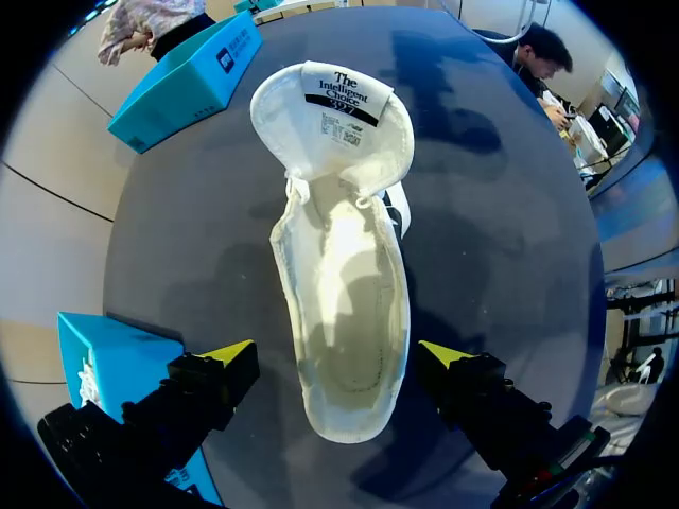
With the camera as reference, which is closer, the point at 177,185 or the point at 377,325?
the point at 377,325

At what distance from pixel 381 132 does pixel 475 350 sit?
216mm

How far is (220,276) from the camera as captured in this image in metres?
0.244

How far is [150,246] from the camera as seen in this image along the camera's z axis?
0.280 meters

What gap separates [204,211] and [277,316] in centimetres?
18.2

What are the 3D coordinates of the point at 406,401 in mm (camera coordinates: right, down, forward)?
(70, 142, 185)

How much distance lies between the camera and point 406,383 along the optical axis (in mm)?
190

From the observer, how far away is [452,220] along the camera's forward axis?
0.707ft

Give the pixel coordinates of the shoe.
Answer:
[345,297]

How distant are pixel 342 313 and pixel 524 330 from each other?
20.9 cm

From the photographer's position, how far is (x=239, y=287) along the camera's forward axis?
0.237 m

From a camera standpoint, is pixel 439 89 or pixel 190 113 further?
pixel 190 113

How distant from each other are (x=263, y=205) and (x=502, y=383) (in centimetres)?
27.0

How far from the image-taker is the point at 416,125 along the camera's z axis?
0.809 ft

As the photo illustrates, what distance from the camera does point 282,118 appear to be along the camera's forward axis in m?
0.086

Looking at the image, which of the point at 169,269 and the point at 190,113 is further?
the point at 190,113

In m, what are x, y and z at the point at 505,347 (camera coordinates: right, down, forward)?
(0.181, 0.094, 0.178)

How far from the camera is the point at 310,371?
11.4 centimetres
